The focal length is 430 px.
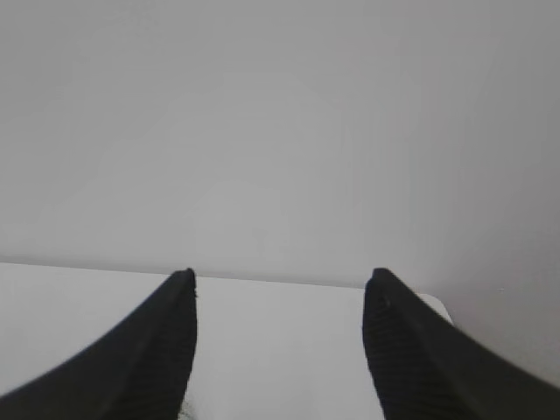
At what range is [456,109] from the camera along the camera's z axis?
57.5 cm

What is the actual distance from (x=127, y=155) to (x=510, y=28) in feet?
1.740

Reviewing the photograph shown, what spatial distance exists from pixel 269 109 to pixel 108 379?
53.6 cm

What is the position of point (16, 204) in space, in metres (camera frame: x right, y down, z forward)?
(-0.417, 0.016, 0.679)

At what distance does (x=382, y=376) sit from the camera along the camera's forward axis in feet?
0.338

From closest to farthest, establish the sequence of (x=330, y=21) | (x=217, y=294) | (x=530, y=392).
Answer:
1. (x=530, y=392)
2. (x=330, y=21)
3. (x=217, y=294)

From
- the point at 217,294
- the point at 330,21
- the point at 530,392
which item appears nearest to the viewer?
the point at 530,392

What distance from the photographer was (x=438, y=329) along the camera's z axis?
0.086 m

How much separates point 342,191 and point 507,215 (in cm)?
24.8

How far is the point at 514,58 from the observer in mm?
537

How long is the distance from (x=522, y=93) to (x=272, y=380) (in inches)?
19.09

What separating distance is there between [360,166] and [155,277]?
0.379 meters

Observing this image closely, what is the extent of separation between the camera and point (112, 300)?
0.648m

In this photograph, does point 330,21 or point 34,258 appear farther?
point 34,258

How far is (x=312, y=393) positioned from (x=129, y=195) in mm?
387

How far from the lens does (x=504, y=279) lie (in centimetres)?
69.4

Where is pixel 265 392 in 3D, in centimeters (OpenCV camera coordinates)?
(-2.0, 23.7, 51.7)

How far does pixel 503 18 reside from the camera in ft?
1.677

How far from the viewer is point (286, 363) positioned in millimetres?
561

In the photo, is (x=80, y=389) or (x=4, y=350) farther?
(x=4, y=350)

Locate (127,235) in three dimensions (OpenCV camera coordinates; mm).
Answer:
(-251, 68, 699)

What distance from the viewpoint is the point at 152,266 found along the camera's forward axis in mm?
729
